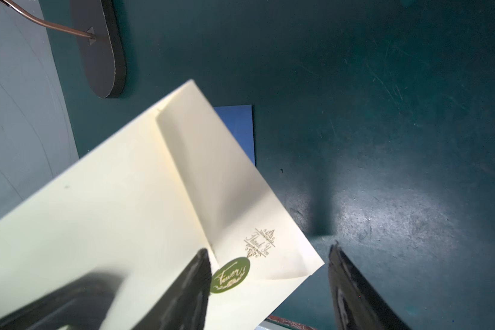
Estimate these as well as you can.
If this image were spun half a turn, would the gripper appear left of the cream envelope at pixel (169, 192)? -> Yes.
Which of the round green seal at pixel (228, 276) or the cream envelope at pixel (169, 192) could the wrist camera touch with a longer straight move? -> The round green seal.
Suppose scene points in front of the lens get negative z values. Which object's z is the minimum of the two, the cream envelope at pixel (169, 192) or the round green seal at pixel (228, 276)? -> The round green seal.
